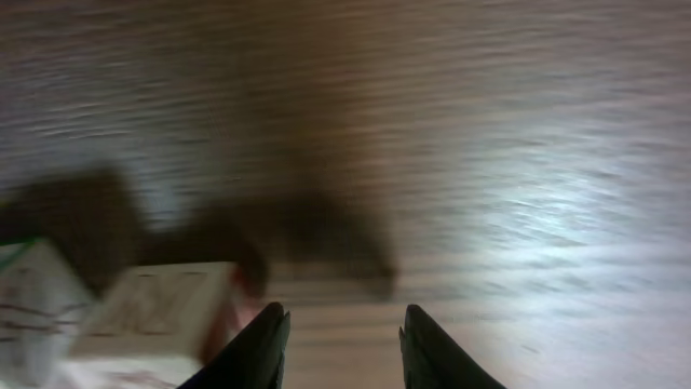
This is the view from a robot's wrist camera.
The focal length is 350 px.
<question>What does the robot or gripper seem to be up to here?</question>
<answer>It seems to be handling or moving near small block-like objects on a surface, though the exact task isn't clear.</answer>
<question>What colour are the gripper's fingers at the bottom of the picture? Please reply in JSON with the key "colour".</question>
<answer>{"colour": "black"}</answer>
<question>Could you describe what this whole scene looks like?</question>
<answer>It is a blurry, dimly lit close-up of a brownish surface with streaky grain, brighter towards the right. Two pale, box-shaped objects with darker markings sit at the lower left and shadows fall near them. Two dark fingertips poke in from the bottom edge.</answer>
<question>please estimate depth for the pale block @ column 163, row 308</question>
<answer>8.4 cm</answer>
